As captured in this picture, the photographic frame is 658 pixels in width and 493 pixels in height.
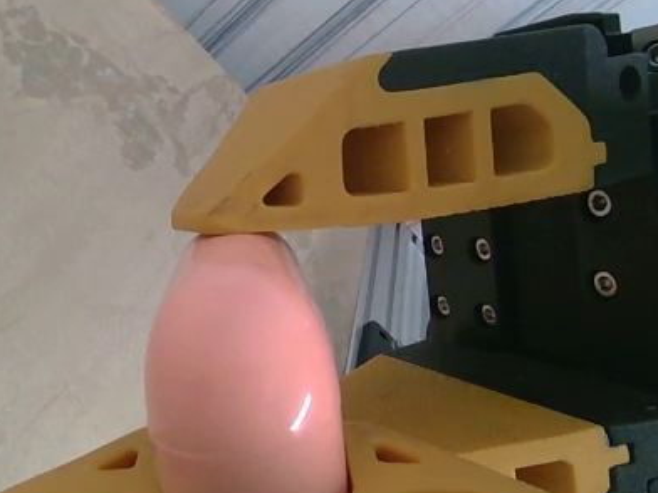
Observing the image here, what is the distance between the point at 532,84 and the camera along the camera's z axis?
103 mm

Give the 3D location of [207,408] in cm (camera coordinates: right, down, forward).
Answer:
(-1.2, 1.5, 6.2)

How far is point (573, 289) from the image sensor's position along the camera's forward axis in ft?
0.47

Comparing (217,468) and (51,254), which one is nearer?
(217,468)

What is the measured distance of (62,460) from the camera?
30.8cm

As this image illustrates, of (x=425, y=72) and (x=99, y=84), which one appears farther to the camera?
(x=99, y=84)

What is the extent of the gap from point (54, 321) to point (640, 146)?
1.009 feet

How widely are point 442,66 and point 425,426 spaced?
0.06 meters

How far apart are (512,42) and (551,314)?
6.9 centimetres

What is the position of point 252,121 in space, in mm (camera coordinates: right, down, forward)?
(-12, -20, 103)

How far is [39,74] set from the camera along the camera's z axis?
16.63 inches

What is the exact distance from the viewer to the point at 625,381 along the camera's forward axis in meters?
0.14

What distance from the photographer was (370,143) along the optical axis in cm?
10.3

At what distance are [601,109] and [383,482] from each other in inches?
2.75

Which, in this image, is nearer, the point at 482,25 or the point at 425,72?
the point at 425,72

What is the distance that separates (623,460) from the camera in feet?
0.39

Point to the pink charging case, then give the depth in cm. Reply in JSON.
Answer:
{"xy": [234, 324], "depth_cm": 6.5}

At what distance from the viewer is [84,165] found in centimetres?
41.6
